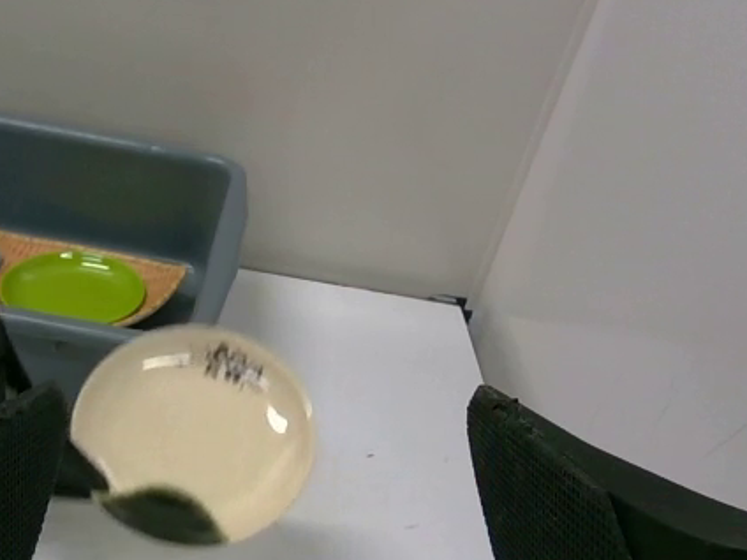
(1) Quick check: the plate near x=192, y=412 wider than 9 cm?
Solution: Yes.
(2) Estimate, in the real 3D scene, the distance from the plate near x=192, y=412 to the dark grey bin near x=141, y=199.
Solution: 44.4 cm.
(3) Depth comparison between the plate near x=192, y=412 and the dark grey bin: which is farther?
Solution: The dark grey bin.
